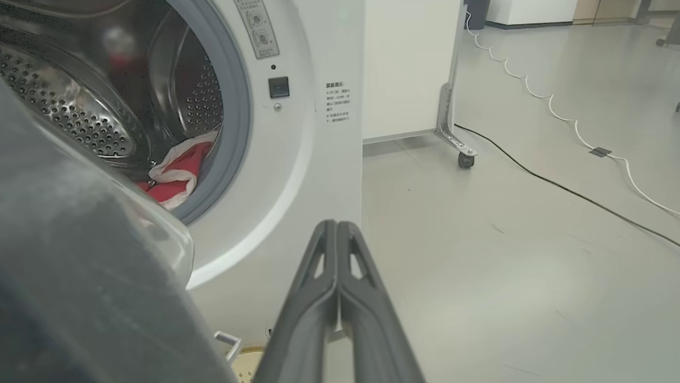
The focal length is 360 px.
### does the spot at pixel column 277, row 134 exceed 600 mm in distance from the camera
no

### Camera distance of the spot at pixel column 230, row 182 in mm? Answer in a sentence.
The spot at pixel column 230, row 182 appears at a camera distance of 393 mm.

### depth of the spot at pixel column 677, row 307
(in mm) Answer in a sentence.
From the look of it, the spot at pixel column 677, row 307 is 675 mm from the camera.

